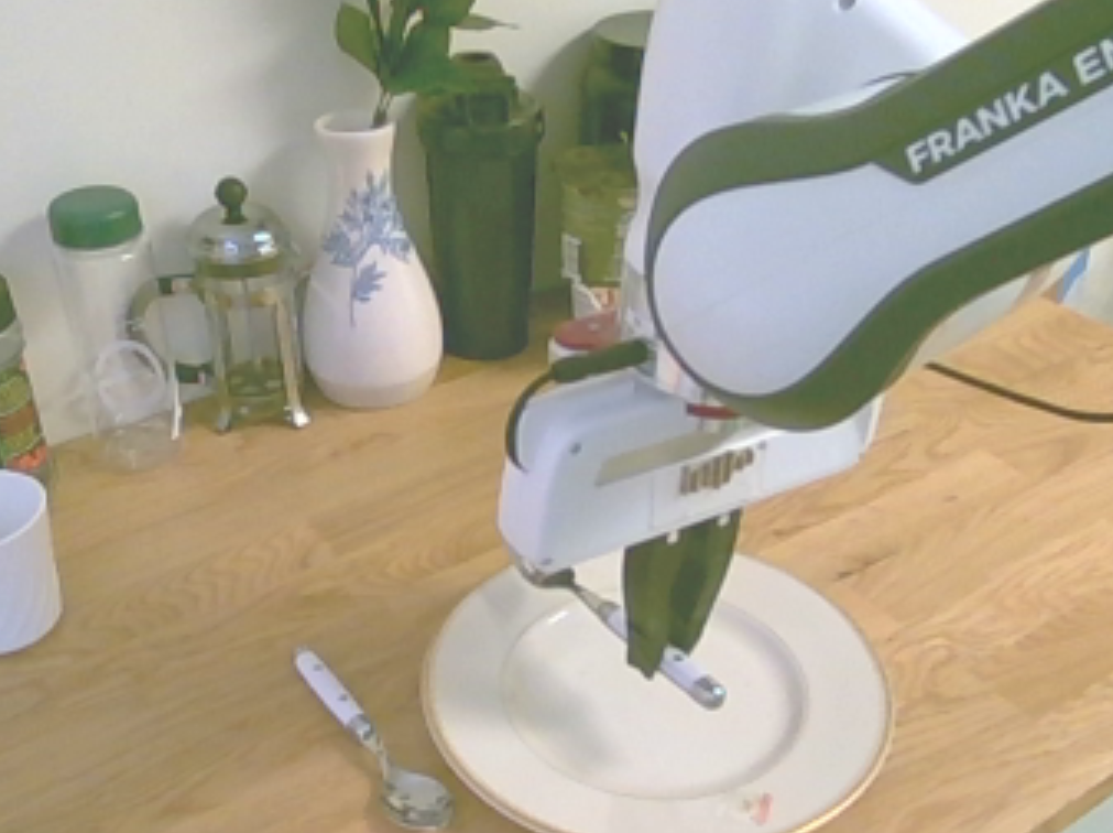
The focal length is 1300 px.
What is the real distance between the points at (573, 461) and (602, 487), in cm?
2.5
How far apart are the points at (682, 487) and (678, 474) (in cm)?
0.8
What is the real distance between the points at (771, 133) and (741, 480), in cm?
24.4
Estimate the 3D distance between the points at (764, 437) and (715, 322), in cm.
20.8
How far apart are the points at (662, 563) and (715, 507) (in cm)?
3.7
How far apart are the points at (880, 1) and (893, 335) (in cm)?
14.7
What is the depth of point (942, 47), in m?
0.44
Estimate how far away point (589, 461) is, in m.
0.55
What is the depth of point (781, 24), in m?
0.46
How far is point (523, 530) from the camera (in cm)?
56.0
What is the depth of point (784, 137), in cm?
37.8
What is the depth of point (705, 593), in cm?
65.0
